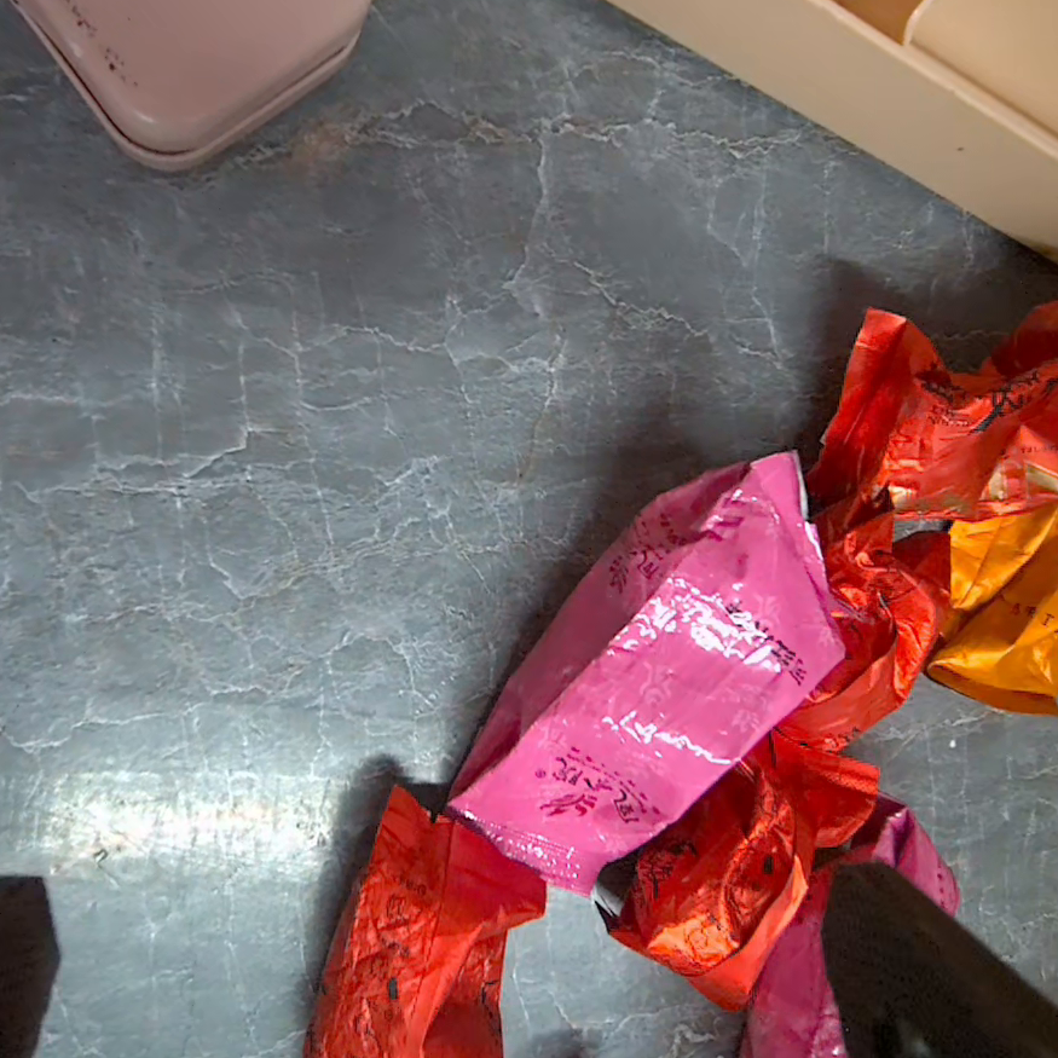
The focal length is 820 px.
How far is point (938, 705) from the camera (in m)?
0.276
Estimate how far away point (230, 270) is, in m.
0.208
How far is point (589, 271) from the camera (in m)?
0.233
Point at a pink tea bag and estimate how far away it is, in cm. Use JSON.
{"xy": [687, 647], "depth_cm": 19.7}
